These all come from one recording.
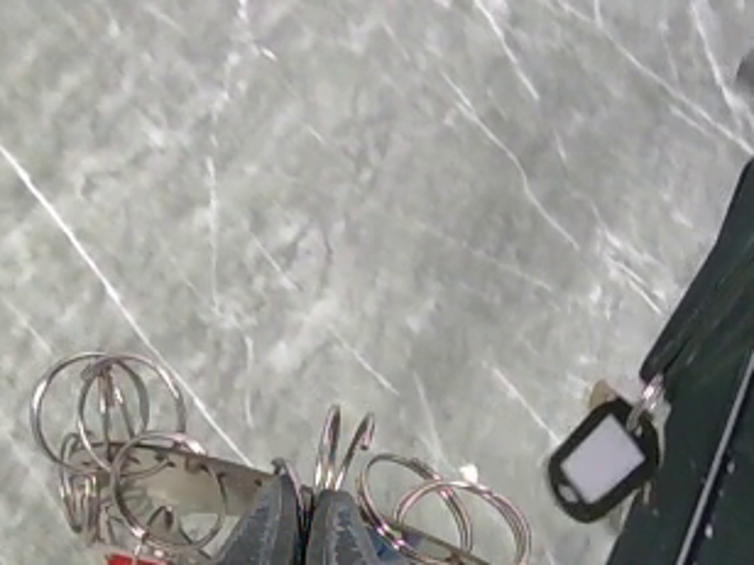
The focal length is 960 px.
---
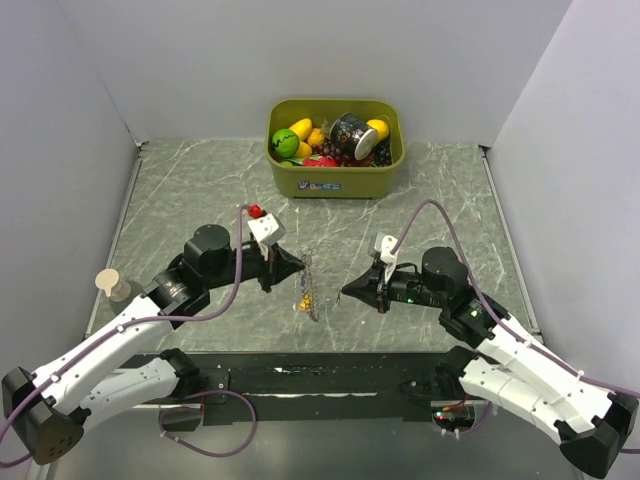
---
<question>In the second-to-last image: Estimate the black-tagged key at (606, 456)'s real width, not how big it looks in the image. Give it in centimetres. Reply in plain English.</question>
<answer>I'd say 2.2 centimeters.</answer>
